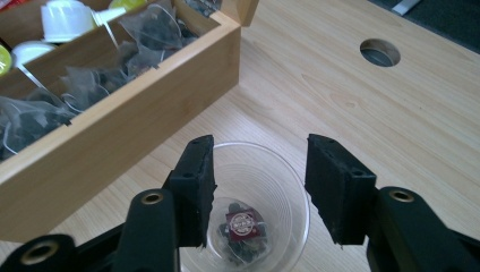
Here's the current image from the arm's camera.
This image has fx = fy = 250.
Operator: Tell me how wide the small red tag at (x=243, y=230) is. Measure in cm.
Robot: About 2.2 cm
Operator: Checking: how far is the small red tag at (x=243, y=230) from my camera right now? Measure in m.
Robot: About 0.190 m
